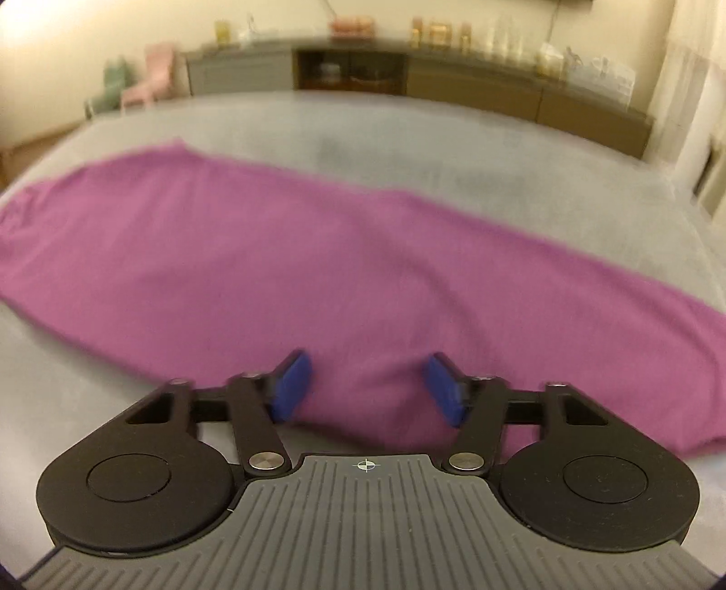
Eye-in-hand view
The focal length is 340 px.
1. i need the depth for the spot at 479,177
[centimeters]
Roughly 28.5 centimeters
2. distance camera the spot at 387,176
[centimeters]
Roughly 27.8 centimeters
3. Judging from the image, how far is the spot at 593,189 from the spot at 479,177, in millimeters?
Roughly 146 millimeters
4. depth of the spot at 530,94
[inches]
Roughly 41.8 inches
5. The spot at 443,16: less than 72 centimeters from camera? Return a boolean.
False
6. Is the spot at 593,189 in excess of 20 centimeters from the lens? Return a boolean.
True
